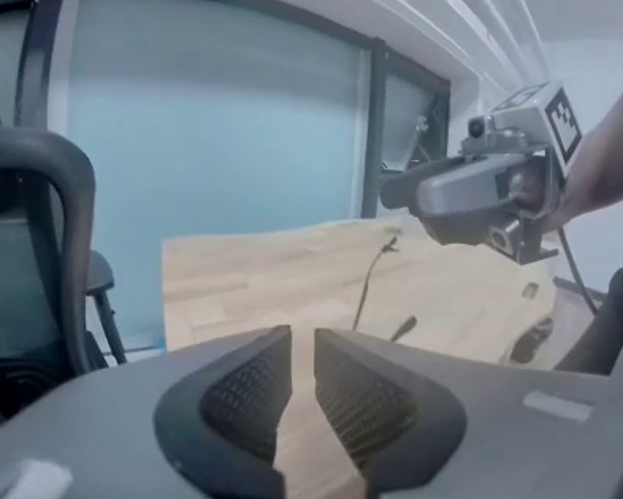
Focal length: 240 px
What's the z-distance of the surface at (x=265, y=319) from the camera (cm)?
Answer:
38
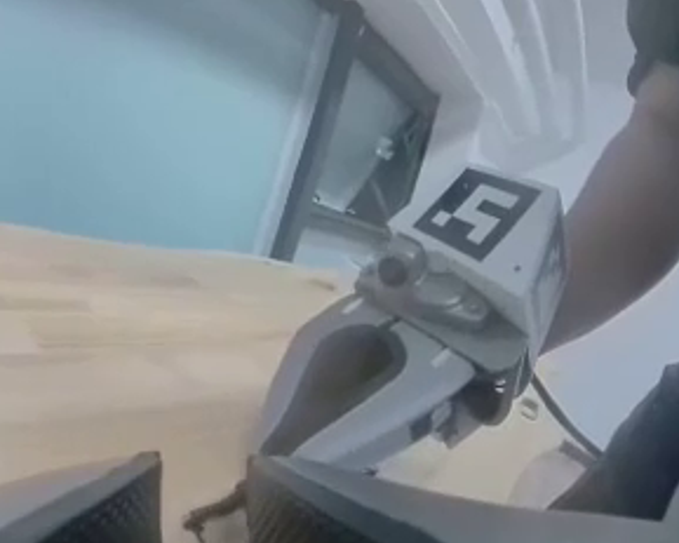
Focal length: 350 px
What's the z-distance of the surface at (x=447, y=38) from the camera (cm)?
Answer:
155
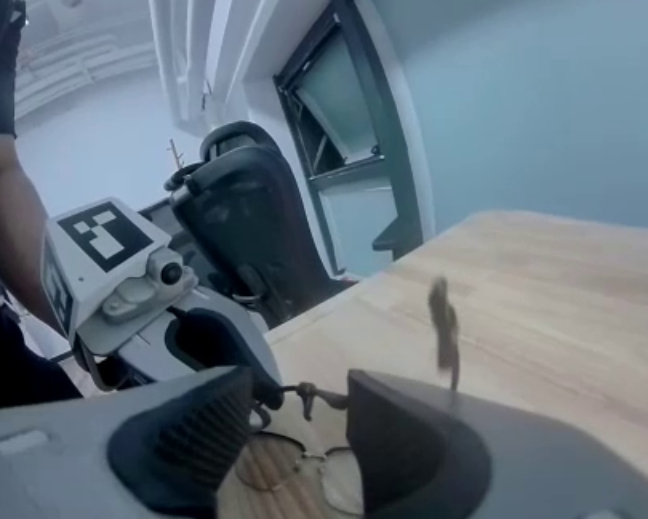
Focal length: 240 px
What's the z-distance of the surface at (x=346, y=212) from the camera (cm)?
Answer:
176
